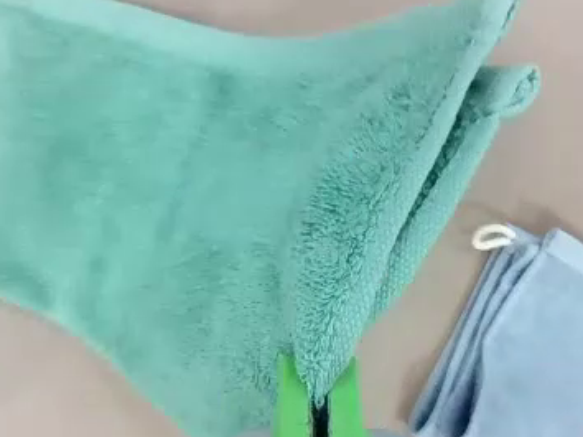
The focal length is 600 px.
> Depth to the blue-grey towel at (534, 353), please. I need it in mm.
402
> Checking: how far is the point at (476, 267) from my camera right now (mm)?
395
> In this image, is the point at (427, 310) over 300 mm away from the camera?
yes
> Could you work out the distance between the blue-grey towel at (534, 353) and the point at (74, 357) (mm)?
313
> Is it the point at (570, 140) or the point at (74, 357) that's farther from the camera?
point at (570, 140)
> Depth check: which is nearer the camera, the point at (532, 248) or the point at (358, 294)?
point at (358, 294)
